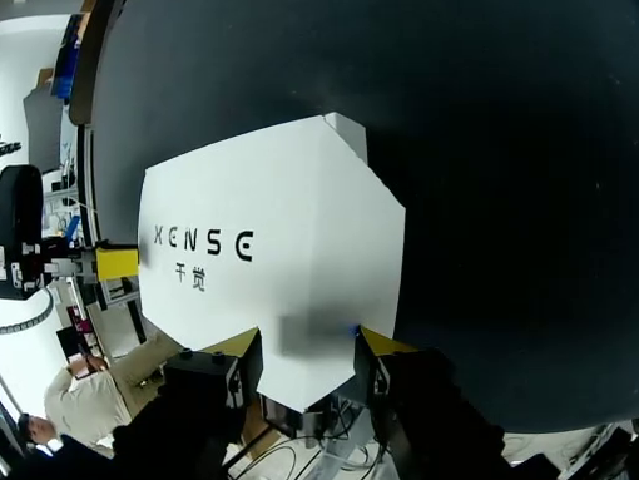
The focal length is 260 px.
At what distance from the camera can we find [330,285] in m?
0.114

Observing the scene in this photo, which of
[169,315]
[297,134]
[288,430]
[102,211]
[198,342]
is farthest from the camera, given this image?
[288,430]

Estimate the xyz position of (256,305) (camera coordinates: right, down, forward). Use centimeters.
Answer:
(-3.1, 3.2, 12.5)

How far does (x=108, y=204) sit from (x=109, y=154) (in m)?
0.110

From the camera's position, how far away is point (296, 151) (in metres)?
0.112

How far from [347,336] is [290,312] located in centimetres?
3.1

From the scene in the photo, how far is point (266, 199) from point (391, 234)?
64 mm

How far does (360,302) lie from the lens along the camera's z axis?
0.405ft

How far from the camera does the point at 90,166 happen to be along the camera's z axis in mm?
892

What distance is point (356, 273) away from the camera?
4.74 inches

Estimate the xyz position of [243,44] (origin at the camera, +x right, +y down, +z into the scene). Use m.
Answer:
(-0.060, -0.160, 0.166)

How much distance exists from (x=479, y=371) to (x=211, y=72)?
310mm

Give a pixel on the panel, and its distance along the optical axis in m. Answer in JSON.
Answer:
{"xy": [285, 224], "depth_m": 0.115}

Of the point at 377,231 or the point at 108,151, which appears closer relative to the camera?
the point at 377,231

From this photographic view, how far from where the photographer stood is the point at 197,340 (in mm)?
157

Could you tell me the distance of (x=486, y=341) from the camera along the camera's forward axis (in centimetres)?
11.9

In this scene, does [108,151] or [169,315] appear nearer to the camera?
[169,315]

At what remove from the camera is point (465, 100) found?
10.3 cm
